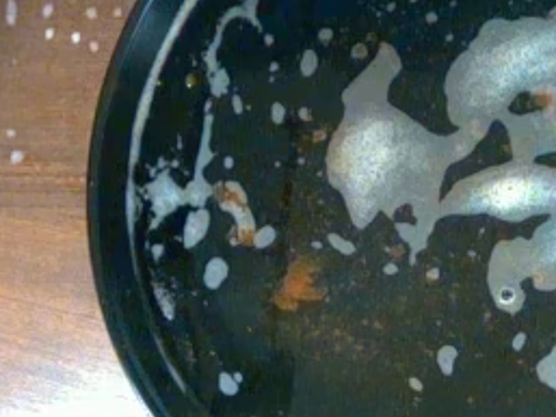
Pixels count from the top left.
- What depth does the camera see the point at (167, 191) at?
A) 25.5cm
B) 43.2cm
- B
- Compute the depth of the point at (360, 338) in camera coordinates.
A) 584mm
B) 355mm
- B
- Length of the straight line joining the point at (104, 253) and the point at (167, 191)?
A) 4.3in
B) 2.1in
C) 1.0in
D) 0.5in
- B
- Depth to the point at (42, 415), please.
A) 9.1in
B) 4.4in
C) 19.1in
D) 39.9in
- C
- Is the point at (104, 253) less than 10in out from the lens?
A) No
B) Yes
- A
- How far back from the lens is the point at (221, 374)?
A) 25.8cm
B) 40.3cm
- B
